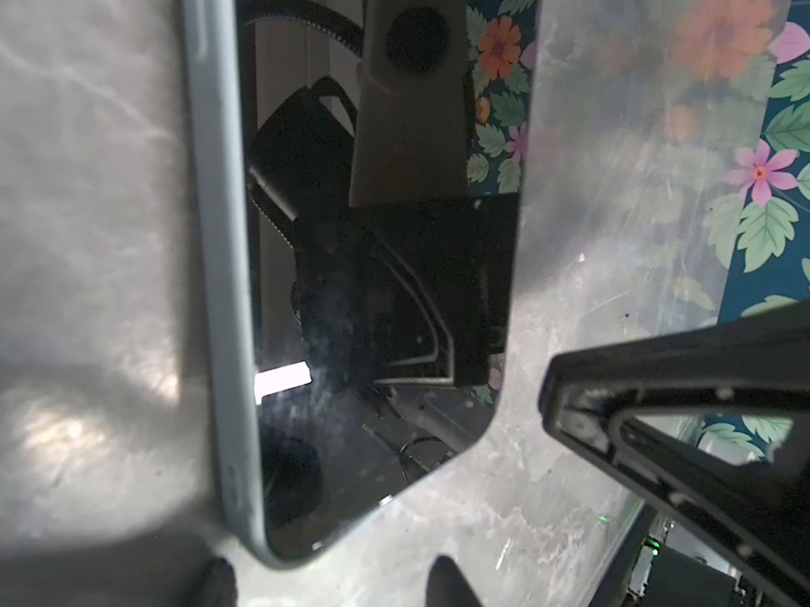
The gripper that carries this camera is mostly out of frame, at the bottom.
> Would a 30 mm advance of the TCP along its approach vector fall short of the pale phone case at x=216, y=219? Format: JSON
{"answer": false}
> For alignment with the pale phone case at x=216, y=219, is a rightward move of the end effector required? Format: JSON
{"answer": false}
